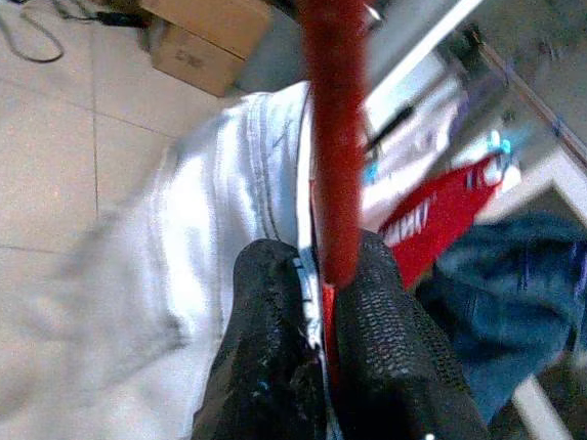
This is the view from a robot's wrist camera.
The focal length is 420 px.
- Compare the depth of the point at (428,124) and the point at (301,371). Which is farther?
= point at (428,124)
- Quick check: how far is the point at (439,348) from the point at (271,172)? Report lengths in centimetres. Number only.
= 6.5
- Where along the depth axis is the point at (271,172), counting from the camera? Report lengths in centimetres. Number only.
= 11.1
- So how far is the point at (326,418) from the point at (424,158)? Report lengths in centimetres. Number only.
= 73.9
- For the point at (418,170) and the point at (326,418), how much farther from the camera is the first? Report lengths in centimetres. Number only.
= 67.4
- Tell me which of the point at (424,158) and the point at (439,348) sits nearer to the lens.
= point at (439,348)
